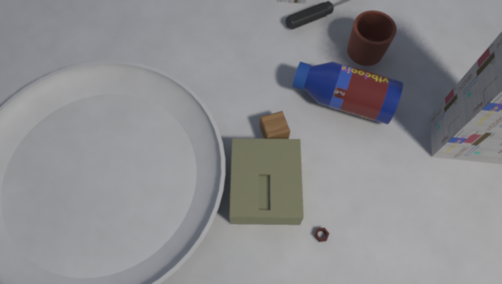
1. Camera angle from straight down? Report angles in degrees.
24°
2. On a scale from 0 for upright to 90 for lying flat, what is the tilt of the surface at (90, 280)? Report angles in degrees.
70°
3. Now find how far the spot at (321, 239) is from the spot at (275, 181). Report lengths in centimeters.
7.5 cm
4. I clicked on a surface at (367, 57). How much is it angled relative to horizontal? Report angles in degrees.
87°
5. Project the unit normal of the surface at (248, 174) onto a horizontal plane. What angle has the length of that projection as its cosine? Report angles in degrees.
90°
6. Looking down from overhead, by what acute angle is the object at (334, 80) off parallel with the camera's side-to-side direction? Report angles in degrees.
19°
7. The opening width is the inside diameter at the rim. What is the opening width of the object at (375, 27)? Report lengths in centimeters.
4.2 cm
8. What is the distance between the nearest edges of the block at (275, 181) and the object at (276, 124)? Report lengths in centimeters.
0.4 cm
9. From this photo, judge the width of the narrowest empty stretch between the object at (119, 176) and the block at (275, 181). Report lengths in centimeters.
0.6 cm
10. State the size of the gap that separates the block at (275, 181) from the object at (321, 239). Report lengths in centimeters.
1.7 cm
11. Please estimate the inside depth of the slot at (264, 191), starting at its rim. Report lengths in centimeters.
0.5 cm
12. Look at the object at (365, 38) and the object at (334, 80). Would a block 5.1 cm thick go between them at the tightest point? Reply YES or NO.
NO
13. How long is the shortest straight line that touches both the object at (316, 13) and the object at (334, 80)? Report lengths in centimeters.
6.7 cm
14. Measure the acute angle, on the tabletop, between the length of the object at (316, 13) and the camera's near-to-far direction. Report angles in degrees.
64°
